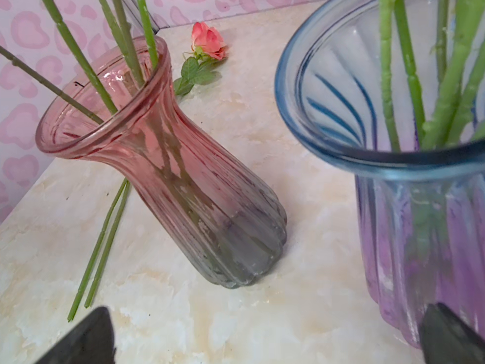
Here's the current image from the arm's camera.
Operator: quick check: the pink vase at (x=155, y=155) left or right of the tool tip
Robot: left
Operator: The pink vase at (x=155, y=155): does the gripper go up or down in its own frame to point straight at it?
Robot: down
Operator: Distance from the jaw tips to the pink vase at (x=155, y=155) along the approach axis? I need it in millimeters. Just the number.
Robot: 129
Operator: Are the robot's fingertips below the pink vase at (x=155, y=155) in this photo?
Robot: yes
